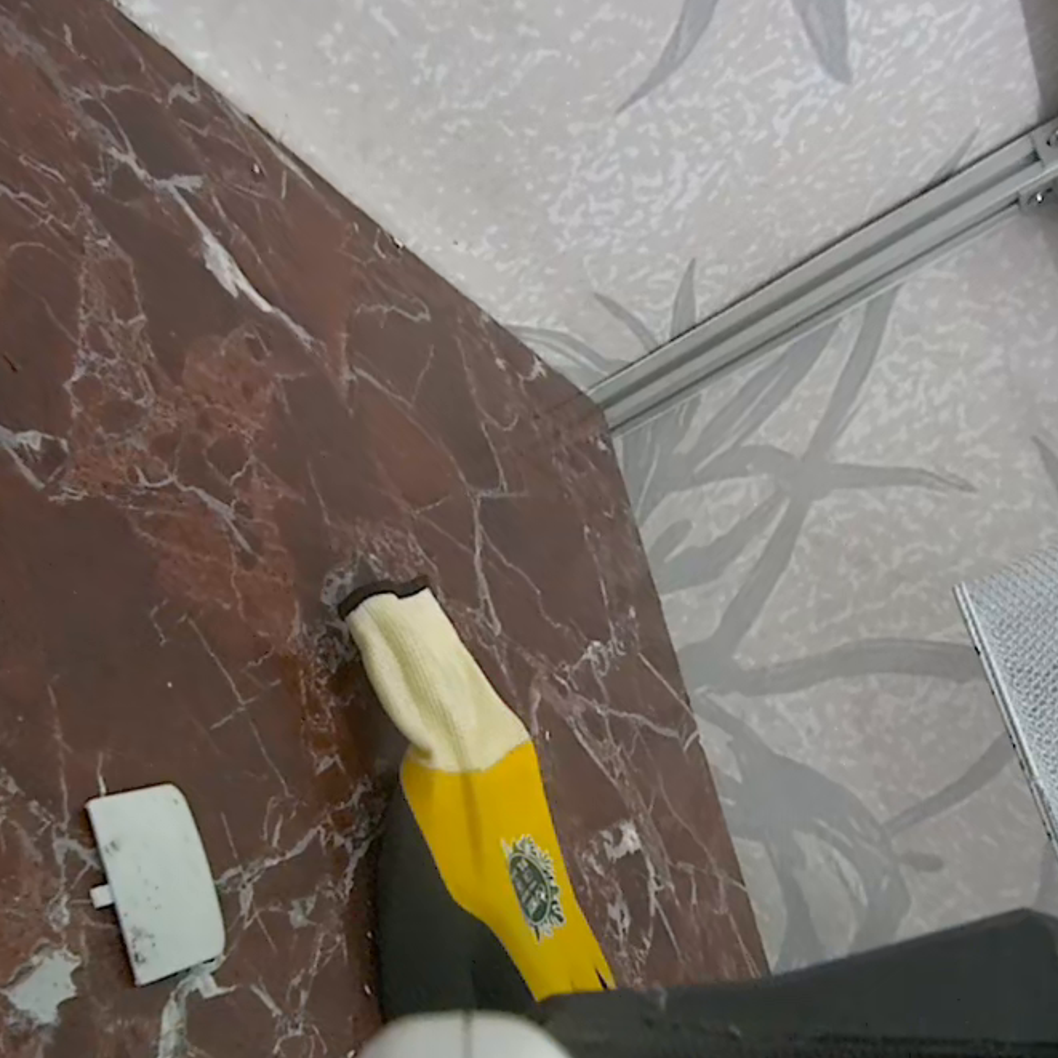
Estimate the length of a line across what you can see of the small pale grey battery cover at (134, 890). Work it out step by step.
Actual span: about 3.4 cm
Edge pixels: (93, 903), (209, 867)
Span in the image = sqrt((209 - 93)^2 + (903 - 867)^2) = 121 px
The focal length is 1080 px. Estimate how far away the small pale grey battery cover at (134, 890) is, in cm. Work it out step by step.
Depth = focal length * actual span / span in the image = 1080 * 3.4 / 121 = 30.3 cm
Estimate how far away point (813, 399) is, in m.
0.821
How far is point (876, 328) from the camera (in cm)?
80.4
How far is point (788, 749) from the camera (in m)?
0.798
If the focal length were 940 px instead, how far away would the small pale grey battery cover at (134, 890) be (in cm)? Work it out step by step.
Depth = focal length * actual span / span in the image = 940 * 3.4 / 121 = 26.4 cm
